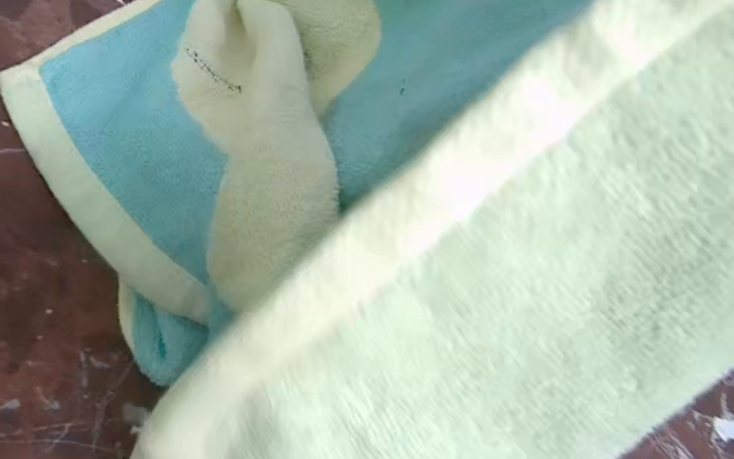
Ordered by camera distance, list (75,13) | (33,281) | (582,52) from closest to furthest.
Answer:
1. (582,52)
2. (33,281)
3. (75,13)

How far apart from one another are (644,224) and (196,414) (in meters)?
0.101

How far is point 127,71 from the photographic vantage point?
0.780 feet

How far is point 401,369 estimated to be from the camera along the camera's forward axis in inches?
6.18

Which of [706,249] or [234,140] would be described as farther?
[234,140]

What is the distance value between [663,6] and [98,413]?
0.610 ft

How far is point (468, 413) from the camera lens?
167 millimetres

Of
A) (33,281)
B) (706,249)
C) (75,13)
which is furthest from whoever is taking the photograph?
(75,13)

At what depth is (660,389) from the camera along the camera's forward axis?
6.93 inches

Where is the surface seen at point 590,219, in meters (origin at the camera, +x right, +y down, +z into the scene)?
(0.042, -0.003, 0.152)

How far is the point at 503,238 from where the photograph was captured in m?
0.149

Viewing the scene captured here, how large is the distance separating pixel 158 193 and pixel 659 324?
147 millimetres

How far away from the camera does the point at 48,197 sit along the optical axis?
21.7 cm

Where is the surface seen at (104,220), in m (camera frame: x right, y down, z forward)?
(-0.095, -0.002, 0.220)

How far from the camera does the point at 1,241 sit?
0.666 feet

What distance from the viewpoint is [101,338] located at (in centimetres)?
21.5

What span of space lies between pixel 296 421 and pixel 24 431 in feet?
0.337

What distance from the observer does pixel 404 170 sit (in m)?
0.139

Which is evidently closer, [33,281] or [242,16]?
[33,281]

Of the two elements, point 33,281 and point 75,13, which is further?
point 75,13

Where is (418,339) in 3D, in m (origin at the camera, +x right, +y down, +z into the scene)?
(0.009, 0.022, 0.155)

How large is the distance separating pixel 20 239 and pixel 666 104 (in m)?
0.188
